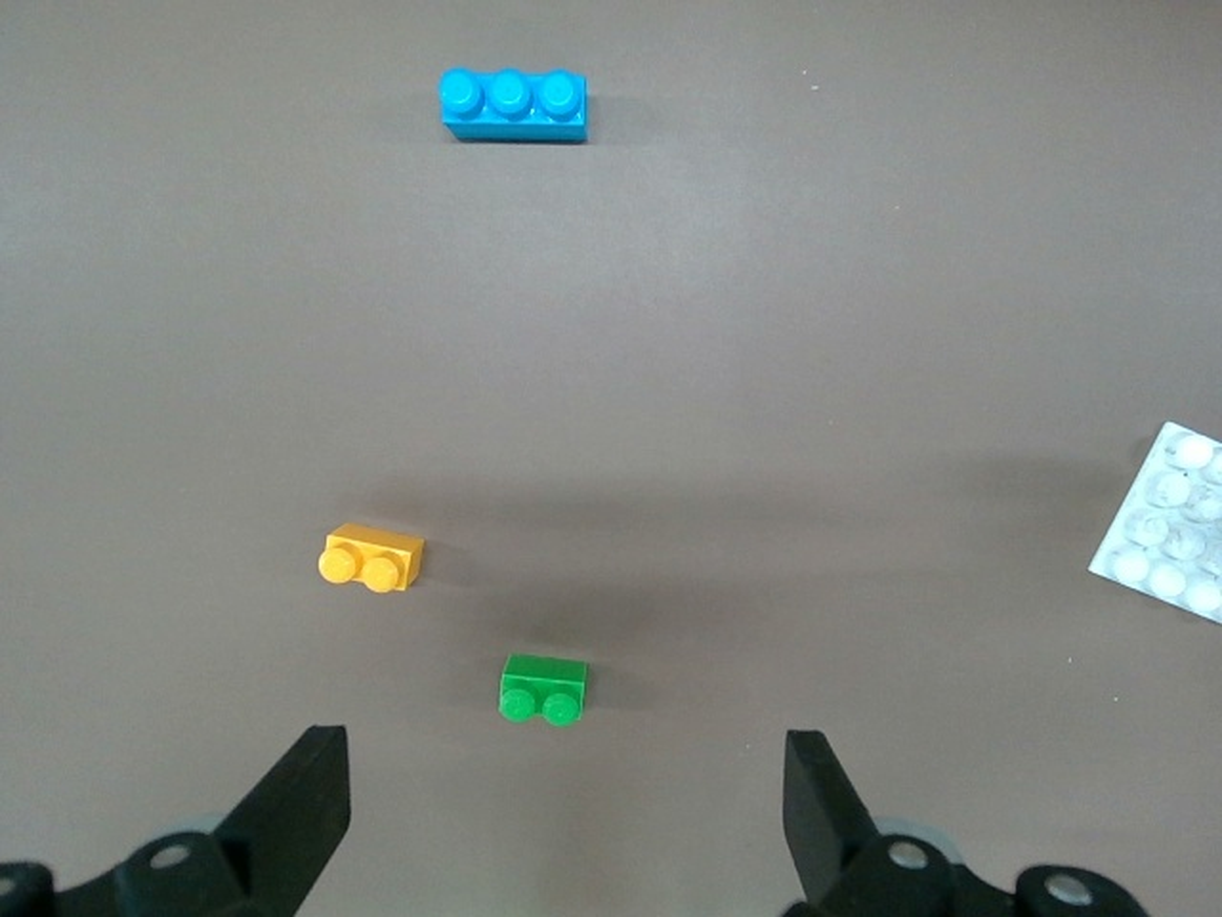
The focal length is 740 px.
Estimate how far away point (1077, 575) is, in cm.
57.9
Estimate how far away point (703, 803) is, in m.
0.617
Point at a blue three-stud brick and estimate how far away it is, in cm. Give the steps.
Location: (510, 104)
Edge pixels: (442, 105), (585, 105)
Size in the image = 585 - 442 = 143 px
Actual size ≈ 9.1 cm
Distance from the camera = focal length × actual size / size in the image = 740 × 9.1 / 143 = 47.1 cm
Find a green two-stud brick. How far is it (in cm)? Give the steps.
Location: (541, 686)
Edge pixels: (500, 686), (582, 694)
Size in the image = √((582 - 500)² + (694 - 686)²) = 82 px
Actual size ≈ 6.1 cm
Distance from the camera = focal length × actual size / size in the image = 740 × 6.1 / 82 = 55.0 cm
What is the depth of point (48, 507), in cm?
57.0
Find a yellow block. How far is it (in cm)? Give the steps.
Location: (379, 558)
Edge pixels: (325, 549), (418, 569)
Size in the image = √((418 - 325)² + (569 - 549)²) = 95 px
Actual size ≈ 6.8 cm
Distance from the camera = focal length × actual size / size in the image = 740 × 6.8 / 95 = 53.0 cm
